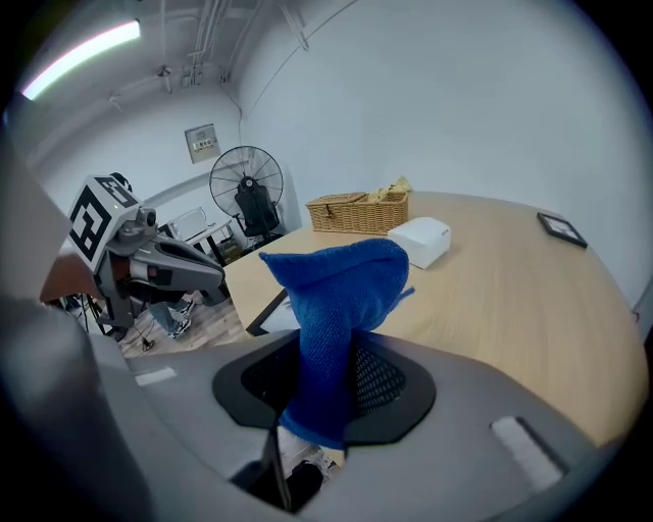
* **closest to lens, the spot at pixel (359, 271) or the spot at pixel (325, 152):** The spot at pixel (359, 271).
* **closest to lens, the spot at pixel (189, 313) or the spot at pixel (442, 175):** The spot at pixel (442, 175).
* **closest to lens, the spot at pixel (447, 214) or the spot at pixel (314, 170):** The spot at pixel (447, 214).
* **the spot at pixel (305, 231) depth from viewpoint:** 560 millimetres.
